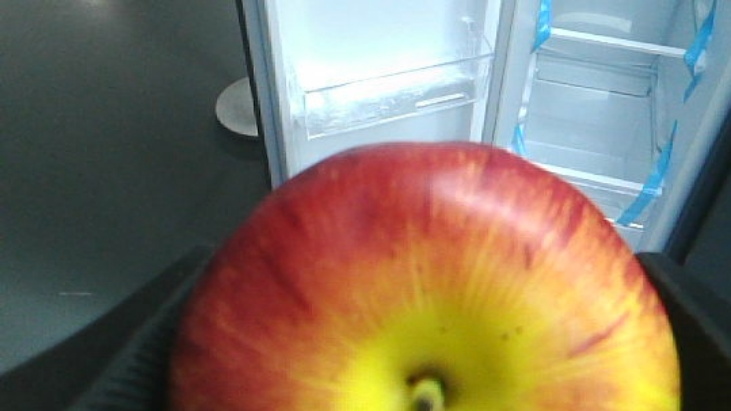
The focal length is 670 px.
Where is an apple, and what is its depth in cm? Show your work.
Location: (426, 308)
Edge pixels: (185, 309), (663, 309)
Apparent span = 663 - 185 = 478 px
Physical span ≈ 6.5 cm
Distance = focal length × physical span / apparent span = 670 × 6.5 / 478 = 9.1 cm
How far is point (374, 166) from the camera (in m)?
0.093
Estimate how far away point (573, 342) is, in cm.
8.4
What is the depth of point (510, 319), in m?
0.085
